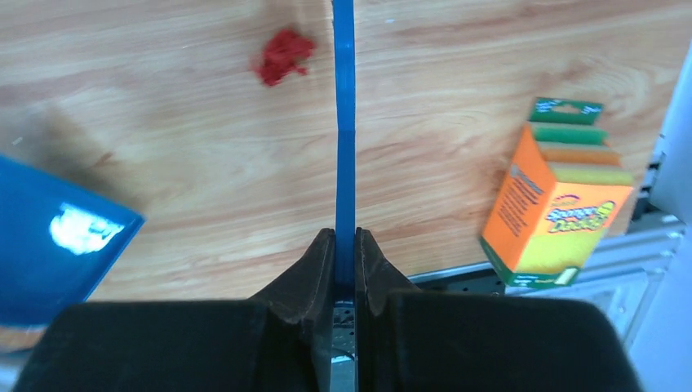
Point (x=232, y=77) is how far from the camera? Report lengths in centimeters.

27 centimetres

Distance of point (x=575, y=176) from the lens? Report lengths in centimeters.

28 centimetres

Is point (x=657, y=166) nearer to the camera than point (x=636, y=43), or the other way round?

point (x=636, y=43)

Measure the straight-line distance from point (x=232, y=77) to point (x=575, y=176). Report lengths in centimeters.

28 centimetres

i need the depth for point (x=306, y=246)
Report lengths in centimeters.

37 centimetres

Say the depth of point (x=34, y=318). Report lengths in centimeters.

28 centimetres

